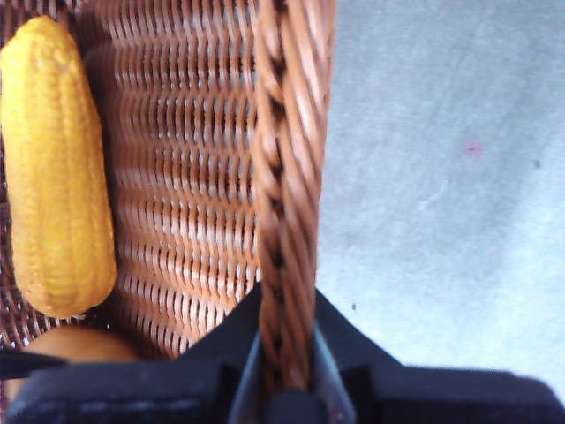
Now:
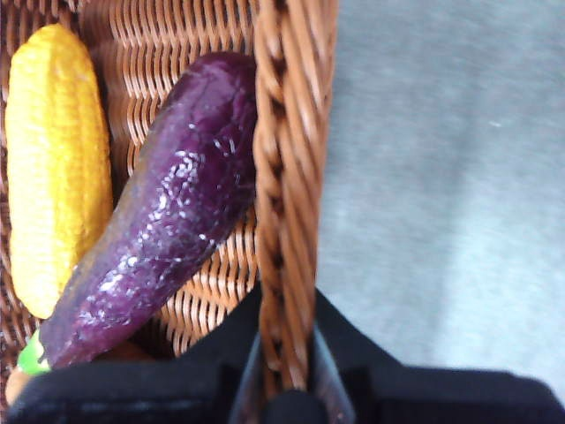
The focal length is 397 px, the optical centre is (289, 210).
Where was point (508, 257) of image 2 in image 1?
out of view
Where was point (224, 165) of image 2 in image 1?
moved
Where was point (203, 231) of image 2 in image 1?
moved
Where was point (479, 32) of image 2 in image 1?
out of view
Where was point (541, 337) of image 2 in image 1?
out of view
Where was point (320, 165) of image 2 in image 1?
moved
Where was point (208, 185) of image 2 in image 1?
moved
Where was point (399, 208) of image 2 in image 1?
[530, 27]
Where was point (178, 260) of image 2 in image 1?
moved
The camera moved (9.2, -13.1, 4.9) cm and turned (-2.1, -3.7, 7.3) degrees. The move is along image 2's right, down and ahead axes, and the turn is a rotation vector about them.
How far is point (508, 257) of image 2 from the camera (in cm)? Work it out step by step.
In image 1: out of view, so can't triangulate
Depth ≈ 15.6 cm
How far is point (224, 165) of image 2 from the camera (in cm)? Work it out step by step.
In image 1: it moved, so can't triangulate
Depth ≈ 11.5 cm
